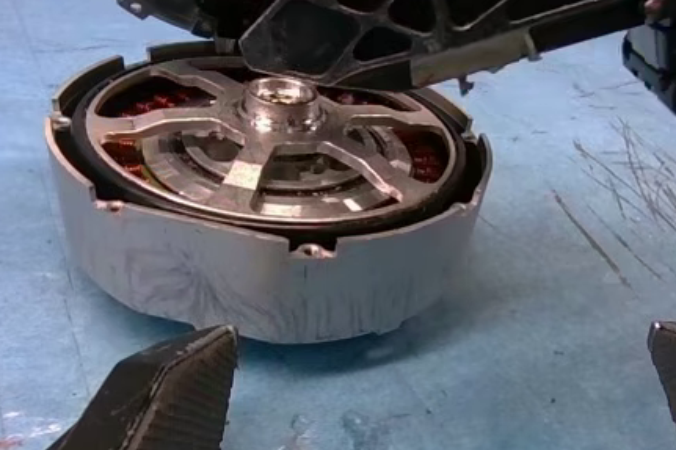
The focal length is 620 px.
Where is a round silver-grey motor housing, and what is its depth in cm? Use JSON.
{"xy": [284, 210], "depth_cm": 11.3}
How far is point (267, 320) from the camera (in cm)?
11.8
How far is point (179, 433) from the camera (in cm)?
7.9
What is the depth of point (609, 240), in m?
0.187
